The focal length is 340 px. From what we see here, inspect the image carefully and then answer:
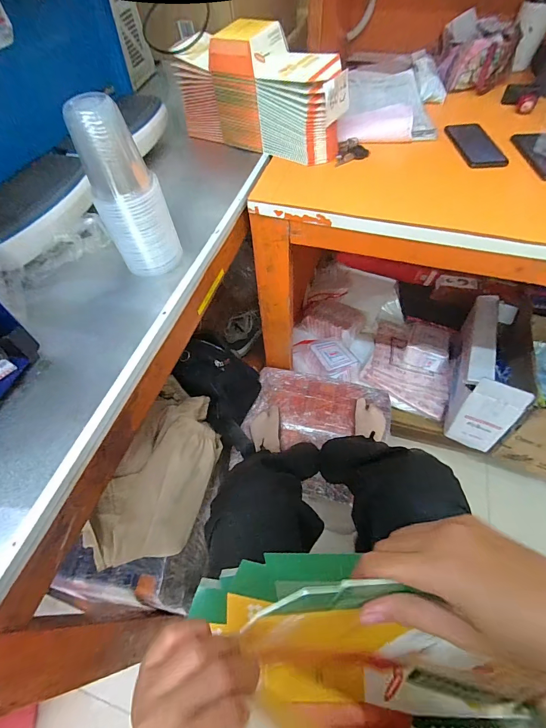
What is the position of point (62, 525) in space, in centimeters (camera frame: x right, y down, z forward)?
(-22.7, 17.4, 37.1)

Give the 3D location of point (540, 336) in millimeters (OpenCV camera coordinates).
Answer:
(915, -95, 1177)

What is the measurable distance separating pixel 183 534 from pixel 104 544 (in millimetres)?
134

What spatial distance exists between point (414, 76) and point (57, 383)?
41.27 inches

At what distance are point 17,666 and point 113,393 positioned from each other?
0.291 metres

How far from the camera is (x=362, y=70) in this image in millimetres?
914

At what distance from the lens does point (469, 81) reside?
0.830 m

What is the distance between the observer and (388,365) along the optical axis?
3.841 ft

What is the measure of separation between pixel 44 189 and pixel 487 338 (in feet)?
3.724

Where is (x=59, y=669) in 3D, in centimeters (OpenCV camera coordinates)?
(-25.6, 36.5, 41.2)

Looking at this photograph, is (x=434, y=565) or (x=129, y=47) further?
(x=129, y=47)

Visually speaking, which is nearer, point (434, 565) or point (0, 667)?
point (434, 565)

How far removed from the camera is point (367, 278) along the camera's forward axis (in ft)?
4.732

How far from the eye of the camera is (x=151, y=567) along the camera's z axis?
24.67 inches

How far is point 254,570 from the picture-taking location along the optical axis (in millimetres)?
355

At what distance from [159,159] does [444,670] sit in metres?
0.951

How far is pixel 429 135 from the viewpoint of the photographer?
2.374ft

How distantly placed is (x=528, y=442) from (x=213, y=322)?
3.284ft

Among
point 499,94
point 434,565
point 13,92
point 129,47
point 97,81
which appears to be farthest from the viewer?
point 129,47

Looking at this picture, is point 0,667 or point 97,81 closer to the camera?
point 0,667

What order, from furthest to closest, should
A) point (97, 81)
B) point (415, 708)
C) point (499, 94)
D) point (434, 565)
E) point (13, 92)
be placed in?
point (499, 94), point (97, 81), point (13, 92), point (415, 708), point (434, 565)

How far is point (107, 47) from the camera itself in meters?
0.669

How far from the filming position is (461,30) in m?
0.809
